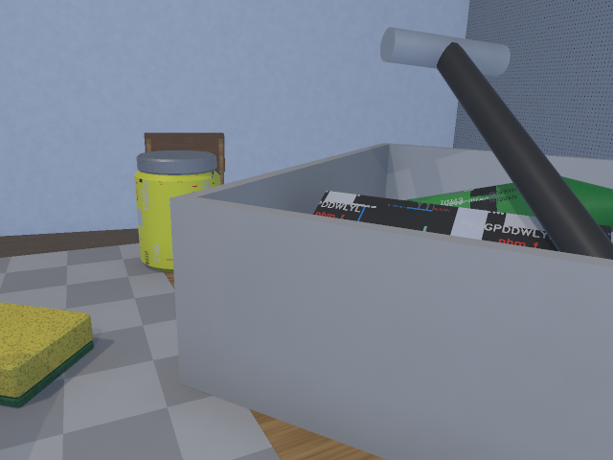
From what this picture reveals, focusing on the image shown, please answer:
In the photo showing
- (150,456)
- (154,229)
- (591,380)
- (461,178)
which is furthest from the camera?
(461,178)

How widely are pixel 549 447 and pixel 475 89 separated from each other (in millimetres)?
245

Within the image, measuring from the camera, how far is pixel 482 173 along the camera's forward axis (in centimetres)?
55.1

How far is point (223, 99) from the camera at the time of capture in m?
3.648

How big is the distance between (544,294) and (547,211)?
0.107m

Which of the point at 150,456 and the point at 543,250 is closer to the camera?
the point at 543,250

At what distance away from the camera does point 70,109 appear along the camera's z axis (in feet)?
10.953

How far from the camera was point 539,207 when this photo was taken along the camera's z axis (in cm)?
27.9

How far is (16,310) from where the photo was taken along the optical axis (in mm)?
324

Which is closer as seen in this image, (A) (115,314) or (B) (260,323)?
(B) (260,323)

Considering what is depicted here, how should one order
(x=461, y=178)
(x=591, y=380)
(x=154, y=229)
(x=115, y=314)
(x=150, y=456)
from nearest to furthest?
(x=591, y=380) → (x=150, y=456) → (x=115, y=314) → (x=154, y=229) → (x=461, y=178)

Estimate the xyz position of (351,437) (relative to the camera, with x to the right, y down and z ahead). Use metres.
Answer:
(0.024, 0.109, 0.244)

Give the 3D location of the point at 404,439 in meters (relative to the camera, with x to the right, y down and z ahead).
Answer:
(0.049, 0.104, 0.230)

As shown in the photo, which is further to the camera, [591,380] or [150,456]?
[150,456]

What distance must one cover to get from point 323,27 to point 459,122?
153.9 cm

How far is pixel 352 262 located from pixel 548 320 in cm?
8.5

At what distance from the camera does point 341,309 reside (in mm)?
228

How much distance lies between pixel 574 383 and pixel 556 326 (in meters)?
0.025

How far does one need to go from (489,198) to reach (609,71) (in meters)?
3.206

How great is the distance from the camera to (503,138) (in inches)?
12.24

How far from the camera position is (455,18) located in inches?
160.14

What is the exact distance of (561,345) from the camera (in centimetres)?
18.6

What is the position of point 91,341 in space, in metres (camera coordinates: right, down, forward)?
(-0.153, 0.079, 0.330)
